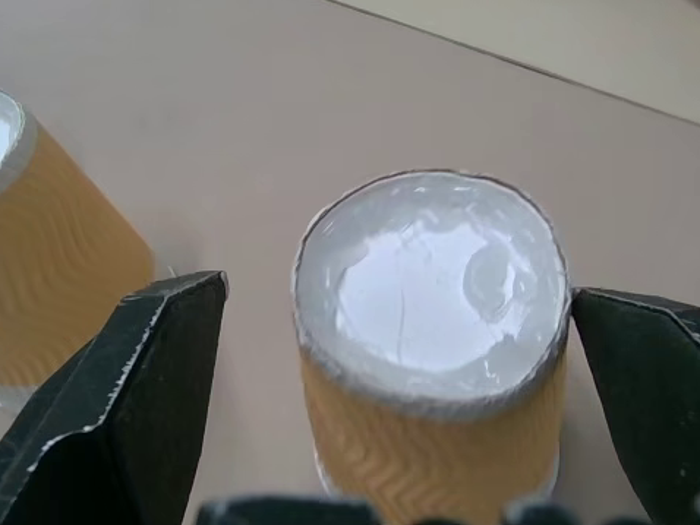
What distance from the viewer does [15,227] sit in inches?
5.65

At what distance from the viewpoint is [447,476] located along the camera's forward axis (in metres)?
0.103

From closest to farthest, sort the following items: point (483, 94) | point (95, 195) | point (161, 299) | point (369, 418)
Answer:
1. point (161, 299)
2. point (369, 418)
3. point (95, 195)
4. point (483, 94)

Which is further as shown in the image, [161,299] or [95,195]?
[95,195]

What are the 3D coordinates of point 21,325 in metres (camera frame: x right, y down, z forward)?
(-0.088, 0.017, 0.156)

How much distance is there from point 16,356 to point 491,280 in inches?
5.29

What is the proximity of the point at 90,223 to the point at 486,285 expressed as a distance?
12.2cm

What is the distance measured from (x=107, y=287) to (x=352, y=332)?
10.8 cm

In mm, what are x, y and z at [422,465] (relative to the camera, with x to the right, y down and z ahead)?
(13, 36, 103)

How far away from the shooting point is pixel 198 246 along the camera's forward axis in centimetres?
21.7

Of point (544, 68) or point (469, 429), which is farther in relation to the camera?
point (544, 68)

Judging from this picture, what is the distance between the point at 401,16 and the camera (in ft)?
1.000

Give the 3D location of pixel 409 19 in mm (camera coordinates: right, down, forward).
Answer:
(31, -127, 302)

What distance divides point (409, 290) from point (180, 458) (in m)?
0.046

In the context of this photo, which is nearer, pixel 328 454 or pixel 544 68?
pixel 328 454

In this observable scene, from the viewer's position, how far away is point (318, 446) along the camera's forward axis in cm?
12.6

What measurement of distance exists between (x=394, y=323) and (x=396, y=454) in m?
0.025

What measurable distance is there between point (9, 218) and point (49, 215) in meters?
0.011

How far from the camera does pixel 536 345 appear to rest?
0.089 meters

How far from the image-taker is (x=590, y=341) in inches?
3.92

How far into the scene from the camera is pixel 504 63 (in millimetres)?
268

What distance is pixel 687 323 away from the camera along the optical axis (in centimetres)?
7.4

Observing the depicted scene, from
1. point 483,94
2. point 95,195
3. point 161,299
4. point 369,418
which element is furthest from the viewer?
point 483,94
